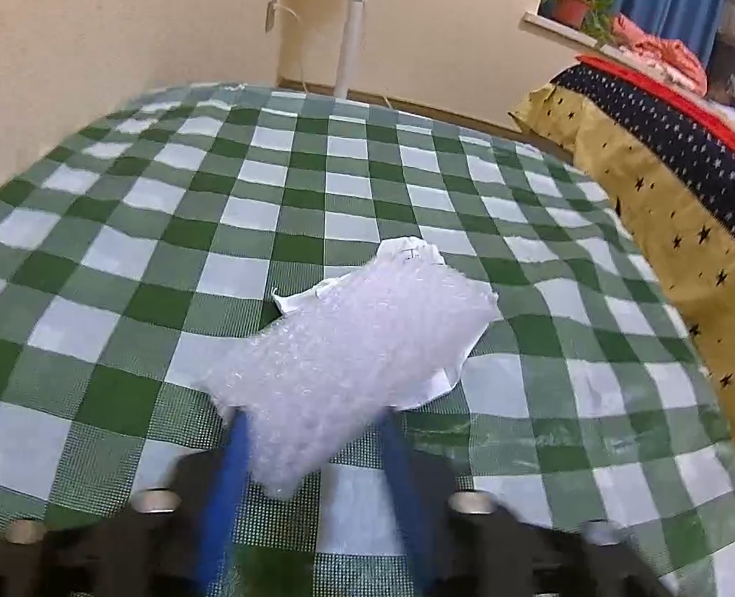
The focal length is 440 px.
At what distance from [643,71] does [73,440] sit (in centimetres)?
181.4

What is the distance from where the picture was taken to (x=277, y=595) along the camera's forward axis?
0.108 m

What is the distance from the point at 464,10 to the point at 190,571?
1.492 m

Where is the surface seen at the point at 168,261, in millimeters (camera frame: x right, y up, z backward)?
(-98, 19, -204)

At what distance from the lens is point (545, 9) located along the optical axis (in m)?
1.361

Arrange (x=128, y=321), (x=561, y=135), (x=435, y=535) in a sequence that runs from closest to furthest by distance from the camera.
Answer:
(x=435, y=535) < (x=128, y=321) < (x=561, y=135)

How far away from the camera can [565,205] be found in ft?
1.164

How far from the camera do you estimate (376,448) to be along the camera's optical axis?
0.154 metres

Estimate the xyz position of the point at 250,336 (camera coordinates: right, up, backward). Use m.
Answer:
(-0.049, -0.016, -0.182)

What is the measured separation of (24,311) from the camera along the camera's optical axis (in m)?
0.147

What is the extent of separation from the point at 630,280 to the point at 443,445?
21.3 centimetres

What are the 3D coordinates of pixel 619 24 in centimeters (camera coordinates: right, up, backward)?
(115.0, 119.7, -145.4)

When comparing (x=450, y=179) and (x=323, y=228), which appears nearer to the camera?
(x=323, y=228)

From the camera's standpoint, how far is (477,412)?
0.177 metres

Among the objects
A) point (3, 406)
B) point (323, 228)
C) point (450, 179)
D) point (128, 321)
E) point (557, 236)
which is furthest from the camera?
point (450, 179)

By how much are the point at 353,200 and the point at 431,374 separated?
184mm

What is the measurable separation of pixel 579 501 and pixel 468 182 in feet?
0.861

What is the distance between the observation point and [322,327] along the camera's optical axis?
141mm

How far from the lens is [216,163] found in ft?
0.945

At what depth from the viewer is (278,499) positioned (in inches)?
5.11

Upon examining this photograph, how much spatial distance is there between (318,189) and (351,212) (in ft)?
0.112

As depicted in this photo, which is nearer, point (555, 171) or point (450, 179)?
point (450, 179)

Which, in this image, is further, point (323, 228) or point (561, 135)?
point (561, 135)
